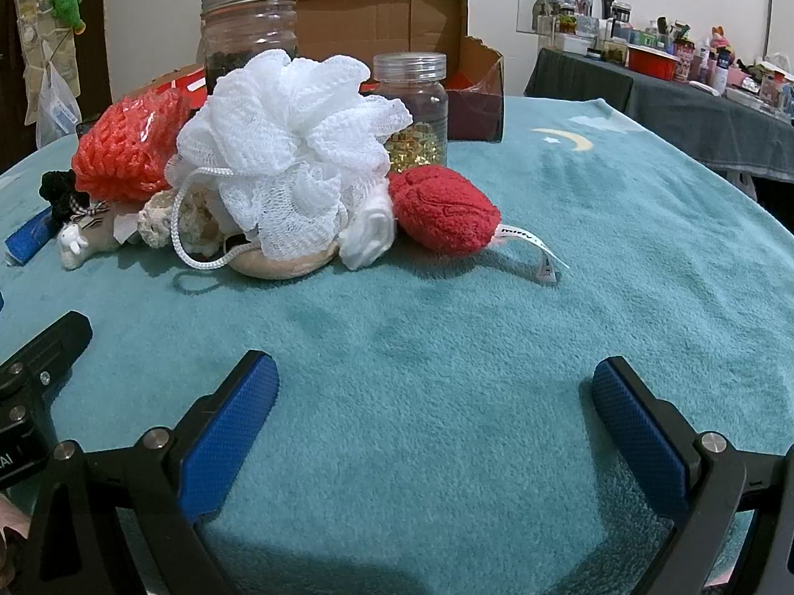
How wide is the red plush toy located at (441, 211), for grasping purposes?
=> ~3.3 cm
Determine whether the red plush toy located at (441, 211) or the box located at (355, 24) is closer to the camera.
=> the red plush toy
Tell me how far it is between the box located at (355, 24) and the red plush toy located at (441, 211).
=> ~44.4 cm
Camera-to-grey-lidded jar located at (249, 18) range?
=> ~15.4 cm
